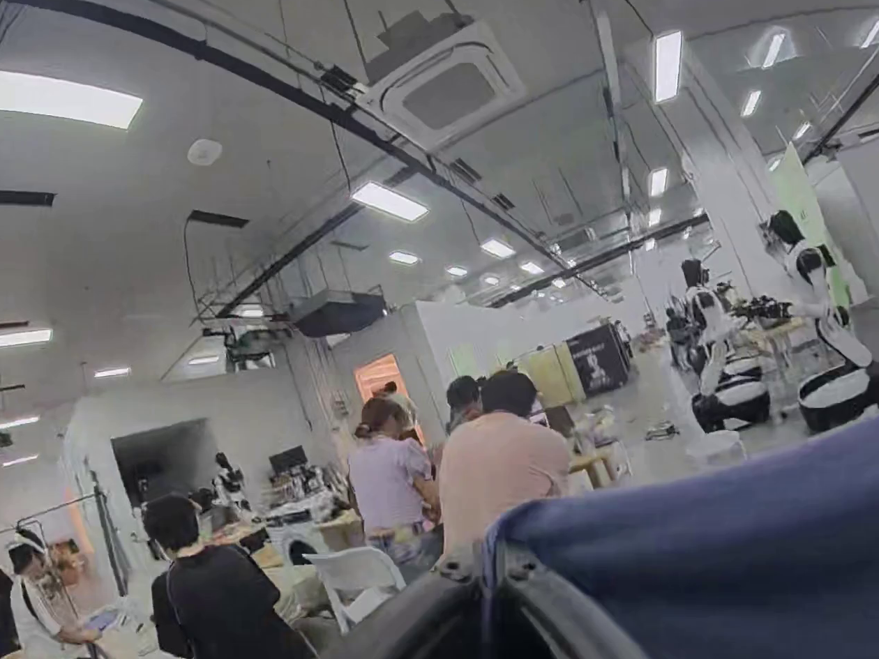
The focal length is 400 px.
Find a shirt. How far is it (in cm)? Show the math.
Position in the image: (500, 462)
Edges: (441, 499), (557, 434)
Size in the image = sqrt((557 - 441)**2 + (499 - 434)**2) = 133 px
Actual size ~ 42.1 cm
Distance from the camera = focal length * actual size / size in the image = 400 * 42.1 / 133 = 126.6 cm
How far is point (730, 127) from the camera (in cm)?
393.7
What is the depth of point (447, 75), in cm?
214.9
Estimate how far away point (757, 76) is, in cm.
375.3
